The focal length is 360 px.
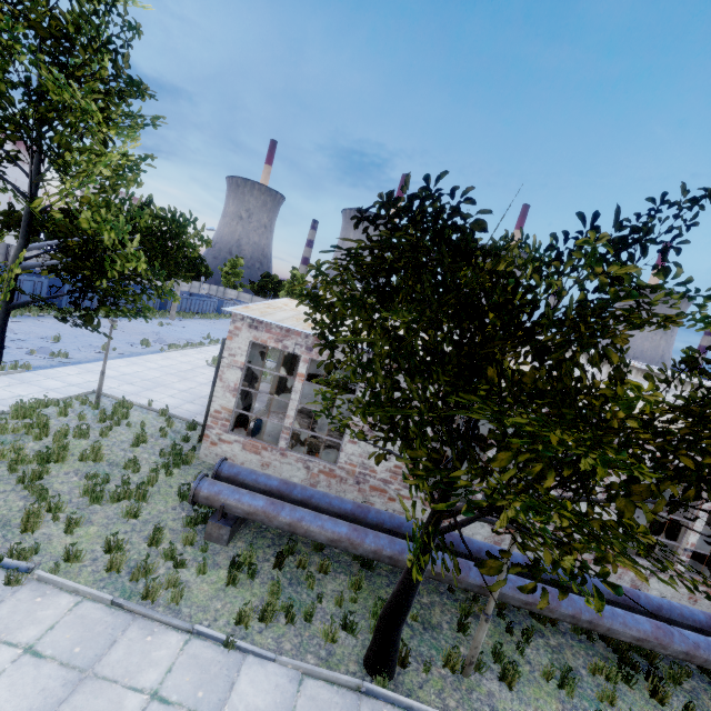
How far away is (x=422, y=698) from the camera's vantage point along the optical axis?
6090 millimetres

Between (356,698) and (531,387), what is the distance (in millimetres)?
5893

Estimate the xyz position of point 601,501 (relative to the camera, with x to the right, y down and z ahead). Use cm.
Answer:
(297, 176, 429)

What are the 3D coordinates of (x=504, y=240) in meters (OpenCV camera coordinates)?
(2.52, -1.94, 5.98)

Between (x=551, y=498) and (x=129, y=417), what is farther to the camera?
(x=129, y=417)

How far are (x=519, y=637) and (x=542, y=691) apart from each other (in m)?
1.18

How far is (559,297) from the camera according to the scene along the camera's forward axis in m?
3.74

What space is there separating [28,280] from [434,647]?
3175 centimetres

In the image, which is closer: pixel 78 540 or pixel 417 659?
pixel 417 659

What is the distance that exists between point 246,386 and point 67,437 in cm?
548

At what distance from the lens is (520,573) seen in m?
8.67

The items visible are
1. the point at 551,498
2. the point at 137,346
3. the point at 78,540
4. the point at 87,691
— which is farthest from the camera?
the point at 137,346

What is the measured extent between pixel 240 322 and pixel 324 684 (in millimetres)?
8887

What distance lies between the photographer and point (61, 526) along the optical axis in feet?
24.8

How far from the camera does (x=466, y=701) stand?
20.5 ft

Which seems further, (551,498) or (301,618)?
(301,618)

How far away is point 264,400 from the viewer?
64.3ft

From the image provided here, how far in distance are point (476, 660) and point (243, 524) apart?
19.2 ft

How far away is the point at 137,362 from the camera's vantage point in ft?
65.5

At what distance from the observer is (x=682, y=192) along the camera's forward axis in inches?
177

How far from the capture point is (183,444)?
12.3m

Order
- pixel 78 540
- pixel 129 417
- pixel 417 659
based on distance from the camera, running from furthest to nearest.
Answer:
pixel 129 417 → pixel 78 540 → pixel 417 659

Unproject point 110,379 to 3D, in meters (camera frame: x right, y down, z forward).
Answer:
(-11.32, 1.10, 16.42)
